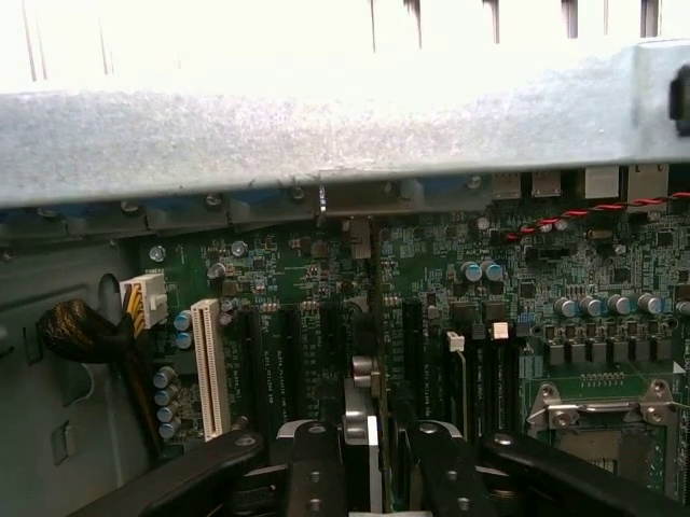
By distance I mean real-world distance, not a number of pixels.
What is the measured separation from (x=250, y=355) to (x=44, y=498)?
9.7cm

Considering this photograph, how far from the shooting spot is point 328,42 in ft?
0.699

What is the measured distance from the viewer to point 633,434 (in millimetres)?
216

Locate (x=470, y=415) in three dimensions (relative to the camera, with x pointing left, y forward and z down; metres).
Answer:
(-0.065, 0.216, 0.077)

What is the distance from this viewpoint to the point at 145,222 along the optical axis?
4.05 inches

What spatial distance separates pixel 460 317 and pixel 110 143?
0.595 ft

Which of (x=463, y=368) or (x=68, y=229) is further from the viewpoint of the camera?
(x=463, y=368)

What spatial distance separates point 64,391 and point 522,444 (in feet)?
0.551

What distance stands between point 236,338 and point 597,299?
0.181 m

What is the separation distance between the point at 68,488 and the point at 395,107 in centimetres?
19.3

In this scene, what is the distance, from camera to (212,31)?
0.704ft

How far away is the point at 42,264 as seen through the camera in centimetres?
15.9

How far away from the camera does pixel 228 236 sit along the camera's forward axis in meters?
0.212

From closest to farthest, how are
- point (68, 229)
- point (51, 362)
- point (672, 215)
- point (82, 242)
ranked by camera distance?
1. point (68, 229)
2. point (51, 362)
3. point (82, 242)
4. point (672, 215)

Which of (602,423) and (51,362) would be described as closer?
(51,362)

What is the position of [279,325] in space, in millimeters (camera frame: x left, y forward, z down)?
(32, 215, 31)

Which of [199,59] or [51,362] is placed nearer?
[51,362]

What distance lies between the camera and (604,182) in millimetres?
177

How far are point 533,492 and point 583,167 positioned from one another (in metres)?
0.070

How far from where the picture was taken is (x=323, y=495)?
7.5 centimetres

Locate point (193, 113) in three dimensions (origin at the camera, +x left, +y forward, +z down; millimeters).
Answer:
(21, 58, -21)

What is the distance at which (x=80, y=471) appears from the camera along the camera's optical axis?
0.174 meters

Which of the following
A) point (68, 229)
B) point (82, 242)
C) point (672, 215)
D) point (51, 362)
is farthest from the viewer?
point (672, 215)
